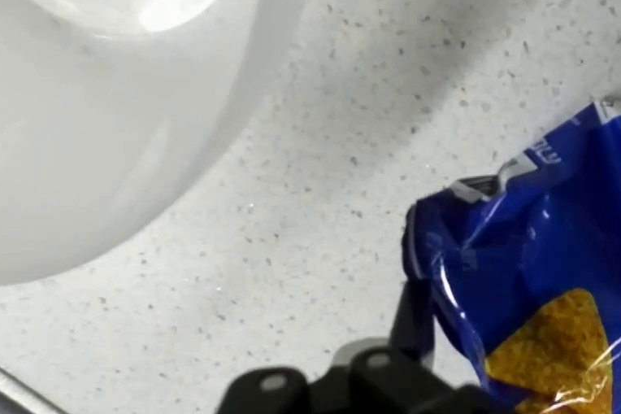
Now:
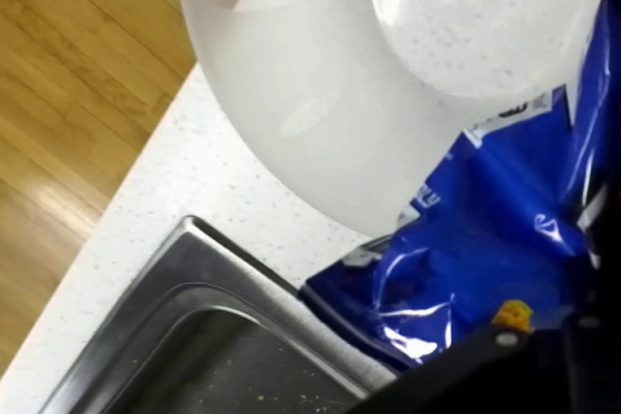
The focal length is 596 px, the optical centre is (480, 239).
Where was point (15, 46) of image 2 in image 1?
out of view
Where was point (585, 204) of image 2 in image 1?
moved
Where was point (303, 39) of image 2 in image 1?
out of view
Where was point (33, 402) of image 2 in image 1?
out of view
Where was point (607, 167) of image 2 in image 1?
moved
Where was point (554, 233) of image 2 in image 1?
moved
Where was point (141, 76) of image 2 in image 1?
hidden
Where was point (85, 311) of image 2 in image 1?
out of view
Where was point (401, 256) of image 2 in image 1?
moved
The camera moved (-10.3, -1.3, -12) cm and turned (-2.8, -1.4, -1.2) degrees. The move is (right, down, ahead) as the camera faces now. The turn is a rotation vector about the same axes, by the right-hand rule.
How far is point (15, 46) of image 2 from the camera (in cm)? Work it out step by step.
In image 1: out of view, so can't triangulate
Depth by eye ≈ 160.3 cm
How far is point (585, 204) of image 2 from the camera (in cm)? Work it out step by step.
In image 1: it moved, so can't triangulate
Depth by eye ≈ 14.3 cm
